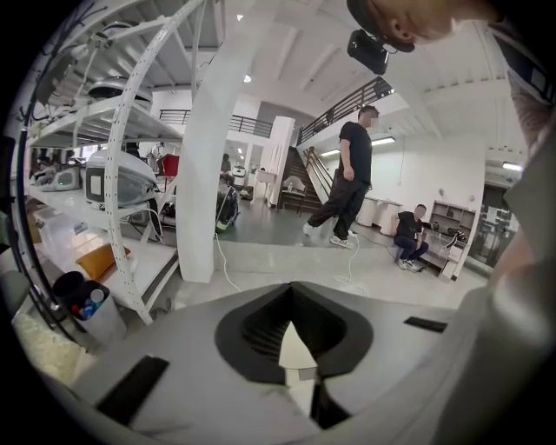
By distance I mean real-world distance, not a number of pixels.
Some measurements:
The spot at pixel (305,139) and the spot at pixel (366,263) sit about 5.46 meters from each other.
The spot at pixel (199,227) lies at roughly 0.74 meters from the camera.
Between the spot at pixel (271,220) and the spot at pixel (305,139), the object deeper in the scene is the spot at pixel (305,139).
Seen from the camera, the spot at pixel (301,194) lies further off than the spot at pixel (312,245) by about 1.11 meters.
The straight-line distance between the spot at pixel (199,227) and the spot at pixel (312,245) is 0.95 meters.
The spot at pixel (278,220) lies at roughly 1.83 meters from the camera.
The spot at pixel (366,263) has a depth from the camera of 1.47 meters.
